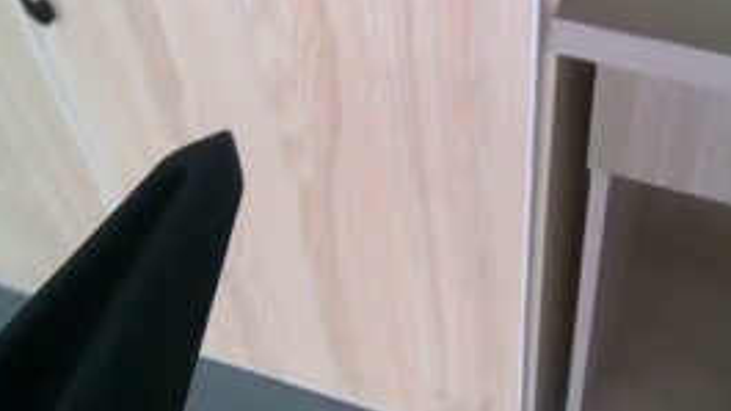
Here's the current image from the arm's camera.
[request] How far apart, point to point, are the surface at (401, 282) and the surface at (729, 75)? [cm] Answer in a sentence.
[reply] The surface at (729, 75) lies at a distance from the surface at (401, 282) of about 40.7 cm.
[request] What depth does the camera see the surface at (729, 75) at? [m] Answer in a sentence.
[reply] In camera coordinates, the surface at (729, 75) has a depth of 0.525 m.
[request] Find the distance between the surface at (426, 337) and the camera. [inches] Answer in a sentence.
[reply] The distance from the camera to the surface at (426, 337) is 35.8 in.
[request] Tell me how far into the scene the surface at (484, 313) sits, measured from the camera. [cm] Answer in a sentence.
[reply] The distance from the camera to the surface at (484, 313) is 83.3 cm.
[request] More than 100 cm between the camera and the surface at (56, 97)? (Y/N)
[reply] N
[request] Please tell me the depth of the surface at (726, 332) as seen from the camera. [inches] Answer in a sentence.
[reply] Looking through the camera, the surface at (726, 332) is about 40.7 in away.
